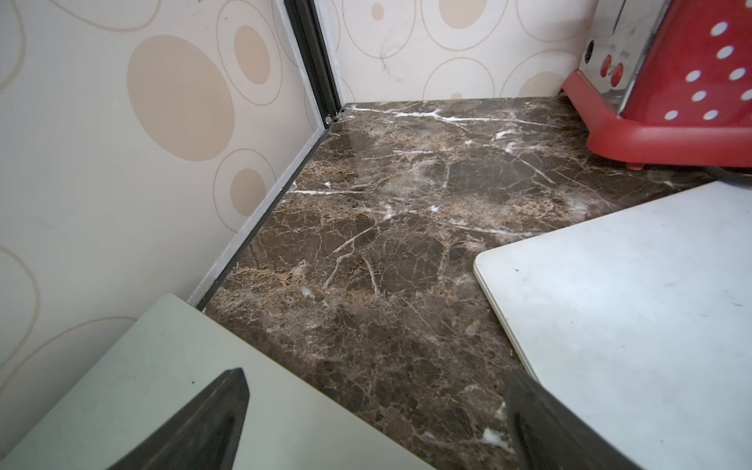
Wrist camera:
Input: move needed by the fingertips to reach the pale green slab near (142, 386), gripper frame
Answer in cm.
Output: left 15.5, then down 7.8, then forward 5.2
